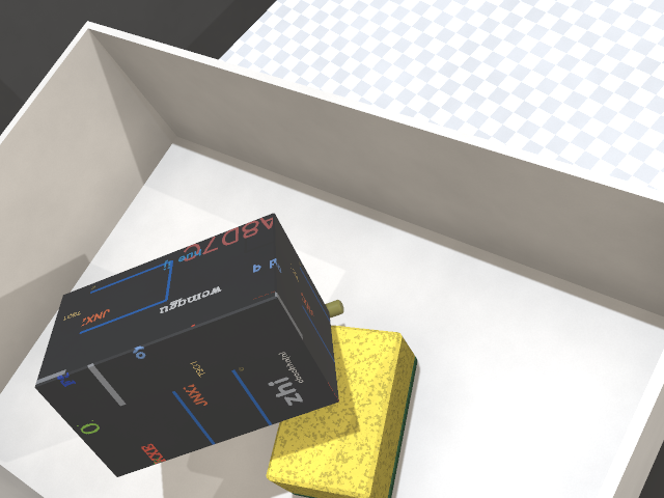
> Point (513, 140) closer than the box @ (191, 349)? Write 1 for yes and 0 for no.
0
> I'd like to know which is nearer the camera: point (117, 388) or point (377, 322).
point (117, 388)
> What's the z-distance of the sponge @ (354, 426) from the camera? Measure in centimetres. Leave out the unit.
40.7
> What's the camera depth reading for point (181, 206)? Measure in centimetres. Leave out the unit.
56.1
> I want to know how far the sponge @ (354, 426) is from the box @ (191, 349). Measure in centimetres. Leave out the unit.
10.1
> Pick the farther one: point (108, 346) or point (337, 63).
point (337, 63)
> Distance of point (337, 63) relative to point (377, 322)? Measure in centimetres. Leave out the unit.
20.7
